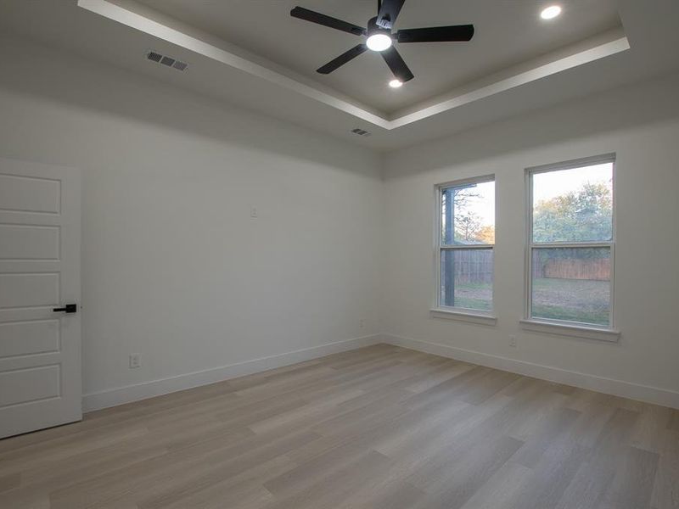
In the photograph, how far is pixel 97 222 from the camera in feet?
10.6

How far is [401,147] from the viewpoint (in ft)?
18.0

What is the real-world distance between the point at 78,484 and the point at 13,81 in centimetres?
300

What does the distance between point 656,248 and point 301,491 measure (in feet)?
12.1

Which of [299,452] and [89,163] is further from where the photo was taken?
[89,163]

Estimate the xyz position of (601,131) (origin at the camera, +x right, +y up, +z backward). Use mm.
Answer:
(2682, 1253, -3587)

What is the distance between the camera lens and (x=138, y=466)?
2.30m

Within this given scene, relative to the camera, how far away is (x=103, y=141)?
326 centimetres

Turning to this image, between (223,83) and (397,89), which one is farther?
(397,89)

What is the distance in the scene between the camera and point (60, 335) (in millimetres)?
2882

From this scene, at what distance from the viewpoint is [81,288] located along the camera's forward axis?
3.07 m

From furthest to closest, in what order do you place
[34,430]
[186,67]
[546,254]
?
[546,254]
[186,67]
[34,430]

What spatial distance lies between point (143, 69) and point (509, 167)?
4.05 metres

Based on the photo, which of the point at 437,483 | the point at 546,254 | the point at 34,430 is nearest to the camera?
the point at 437,483

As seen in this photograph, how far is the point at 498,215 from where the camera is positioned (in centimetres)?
438

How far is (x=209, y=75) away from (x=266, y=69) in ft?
1.77

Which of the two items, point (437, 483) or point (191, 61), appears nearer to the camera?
point (437, 483)

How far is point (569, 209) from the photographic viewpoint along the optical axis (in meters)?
3.89

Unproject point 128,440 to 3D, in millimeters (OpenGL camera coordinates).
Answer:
(-1528, -1354, -2631)

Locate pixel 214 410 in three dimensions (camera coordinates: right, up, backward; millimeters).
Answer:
(-1094, -1369, -3164)

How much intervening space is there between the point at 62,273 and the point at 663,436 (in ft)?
15.8

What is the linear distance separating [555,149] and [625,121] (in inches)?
25.0

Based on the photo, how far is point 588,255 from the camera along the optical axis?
147 inches
